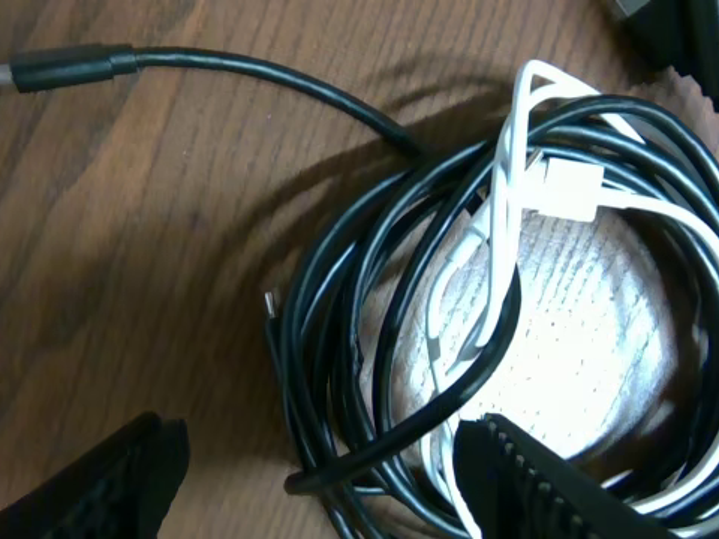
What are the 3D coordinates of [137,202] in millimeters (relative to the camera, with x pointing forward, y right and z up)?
(129, -61, 18)

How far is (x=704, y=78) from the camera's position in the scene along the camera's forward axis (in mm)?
129

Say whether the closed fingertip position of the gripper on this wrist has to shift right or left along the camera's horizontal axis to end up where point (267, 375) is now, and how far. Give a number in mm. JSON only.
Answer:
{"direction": "left", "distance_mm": 18}

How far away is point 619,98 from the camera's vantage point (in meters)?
0.124

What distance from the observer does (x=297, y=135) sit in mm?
133

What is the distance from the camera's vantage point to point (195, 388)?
0.442 ft

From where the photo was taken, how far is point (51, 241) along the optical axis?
0.127 meters

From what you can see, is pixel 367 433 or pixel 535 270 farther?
pixel 535 270

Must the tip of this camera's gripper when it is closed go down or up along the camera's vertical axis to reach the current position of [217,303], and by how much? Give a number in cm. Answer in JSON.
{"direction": "up", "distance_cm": 2.4}

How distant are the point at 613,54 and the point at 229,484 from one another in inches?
6.49

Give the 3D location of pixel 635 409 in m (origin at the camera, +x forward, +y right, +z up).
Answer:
(0.151, 0.082, -0.042)

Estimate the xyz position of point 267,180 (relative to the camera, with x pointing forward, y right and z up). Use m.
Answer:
(0.133, -0.026, 0.025)

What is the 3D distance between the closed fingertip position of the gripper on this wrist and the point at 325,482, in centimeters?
2.1

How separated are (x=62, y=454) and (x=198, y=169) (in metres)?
0.090

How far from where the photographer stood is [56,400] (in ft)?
0.426

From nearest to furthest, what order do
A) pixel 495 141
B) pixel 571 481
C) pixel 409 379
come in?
pixel 571 481 → pixel 495 141 → pixel 409 379

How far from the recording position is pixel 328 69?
13.3cm

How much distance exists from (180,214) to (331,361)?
58 mm

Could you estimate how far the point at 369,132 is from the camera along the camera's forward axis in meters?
0.136

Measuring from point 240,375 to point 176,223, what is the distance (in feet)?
0.151

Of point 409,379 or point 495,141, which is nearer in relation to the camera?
point 495,141

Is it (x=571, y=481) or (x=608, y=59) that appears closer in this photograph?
(x=571, y=481)

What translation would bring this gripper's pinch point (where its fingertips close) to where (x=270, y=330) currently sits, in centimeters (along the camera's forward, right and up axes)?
(3.8, -1.7, 1.7)

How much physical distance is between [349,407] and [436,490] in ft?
0.131

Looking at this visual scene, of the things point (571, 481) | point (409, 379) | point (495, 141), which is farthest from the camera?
point (409, 379)

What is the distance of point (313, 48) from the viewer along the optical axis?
13.2cm

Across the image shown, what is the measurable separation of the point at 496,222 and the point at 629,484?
10.1cm
